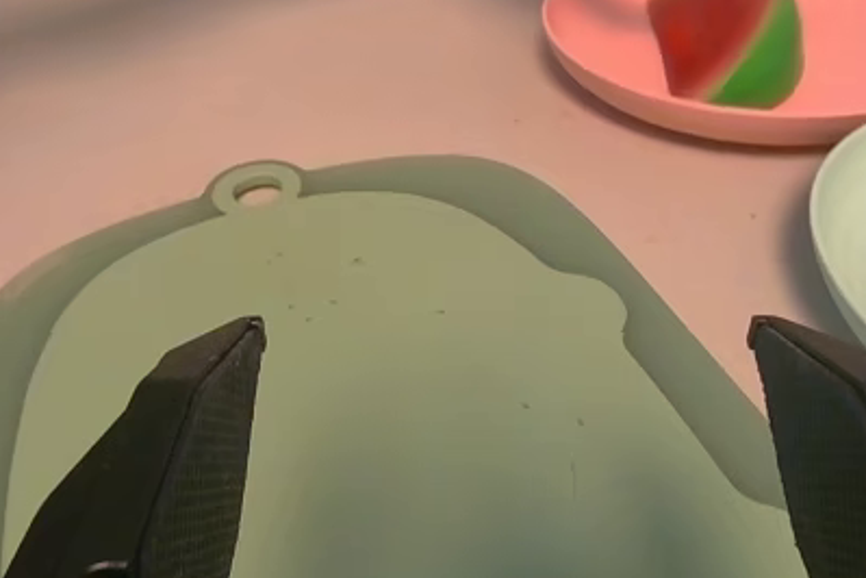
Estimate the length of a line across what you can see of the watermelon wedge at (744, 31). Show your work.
Physical span: about 5.8 cm
Edges: (663, 54), (799, 17)
Span in pixels = sqrt((799 - 663)^2 + (54 - 17)^2) = 141 px
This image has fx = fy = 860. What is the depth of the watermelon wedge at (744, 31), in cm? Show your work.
Depth = focal length * physical span / span in pixels = 860 * 5.8 / 141 = 35.4 cm
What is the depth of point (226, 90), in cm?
40.0
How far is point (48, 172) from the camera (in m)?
0.354
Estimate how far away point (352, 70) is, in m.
0.408
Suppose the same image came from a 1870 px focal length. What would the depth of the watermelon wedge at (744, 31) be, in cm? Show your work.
Depth = focal length * physical span / span in pixels = 1870 * 5.8 / 141 = 76.9 cm
